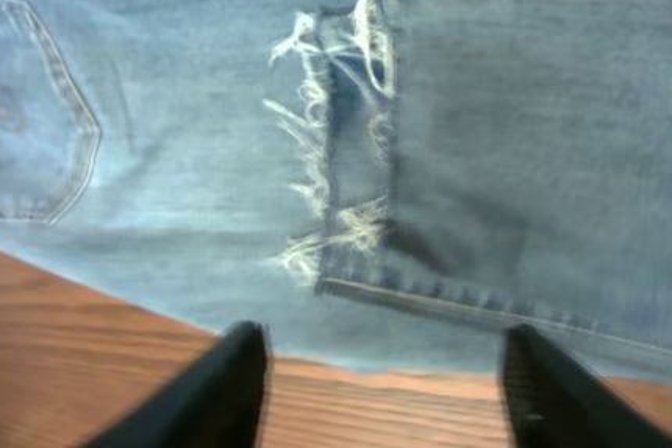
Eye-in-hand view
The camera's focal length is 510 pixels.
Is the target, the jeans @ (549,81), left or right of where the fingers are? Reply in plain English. To grasp the jeans @ (549,81), the jaws have to slide right.
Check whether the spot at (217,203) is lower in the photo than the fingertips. No.
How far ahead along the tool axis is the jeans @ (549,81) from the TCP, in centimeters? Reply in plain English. Projected onto the approach axis, the distance from the fingertips to the jeans @ (549,81) comes to 13.8 centimeters.
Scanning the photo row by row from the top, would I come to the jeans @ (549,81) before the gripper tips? Yes.
